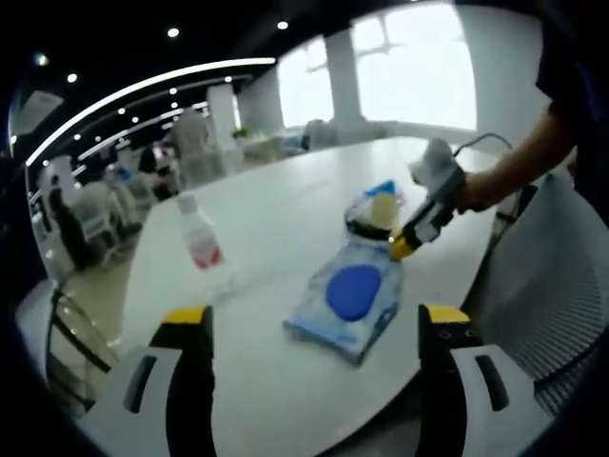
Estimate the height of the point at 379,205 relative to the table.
7.2 centimetres
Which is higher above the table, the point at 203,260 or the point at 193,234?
The point at 193,234
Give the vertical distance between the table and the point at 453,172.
16.5 centimetres
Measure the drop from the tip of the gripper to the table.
13.2 centimetres
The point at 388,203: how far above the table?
7.0 centimetres
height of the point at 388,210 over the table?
5.8 centimetres
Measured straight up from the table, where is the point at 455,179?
15.5 centimetres
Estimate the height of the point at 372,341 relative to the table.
0.0 centimetres
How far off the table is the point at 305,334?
0.0 centimetres
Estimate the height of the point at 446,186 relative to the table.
14.5 centimetres
